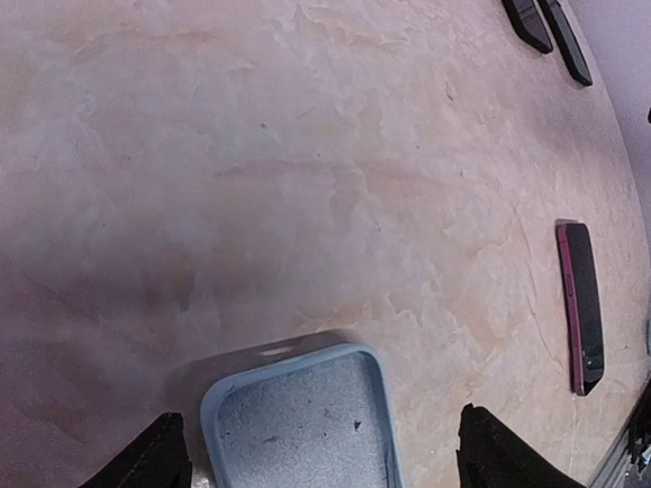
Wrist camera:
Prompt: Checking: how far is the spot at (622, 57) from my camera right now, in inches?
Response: 22.0

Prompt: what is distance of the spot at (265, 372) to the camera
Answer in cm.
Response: 13.6

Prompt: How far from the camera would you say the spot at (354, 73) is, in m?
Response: 0.190

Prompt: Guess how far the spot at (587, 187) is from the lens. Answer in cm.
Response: 35.9

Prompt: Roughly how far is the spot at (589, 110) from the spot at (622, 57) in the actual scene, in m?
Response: 0.313

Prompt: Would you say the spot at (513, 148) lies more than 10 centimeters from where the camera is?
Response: Yes

